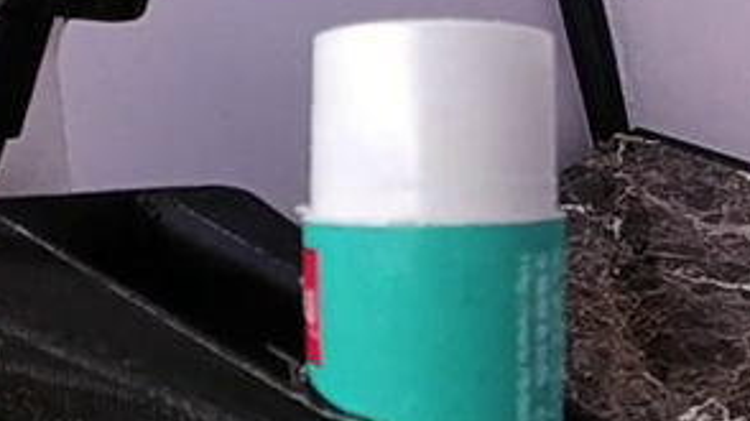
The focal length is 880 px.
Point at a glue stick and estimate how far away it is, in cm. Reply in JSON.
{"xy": [434, 230], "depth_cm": 6.9}
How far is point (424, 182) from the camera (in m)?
0.069
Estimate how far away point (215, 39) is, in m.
0.590
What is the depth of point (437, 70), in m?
0.068
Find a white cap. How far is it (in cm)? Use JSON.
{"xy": [434, 113], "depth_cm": 6.9}
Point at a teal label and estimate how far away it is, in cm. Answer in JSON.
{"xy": [434, 325], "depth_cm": 6.9}
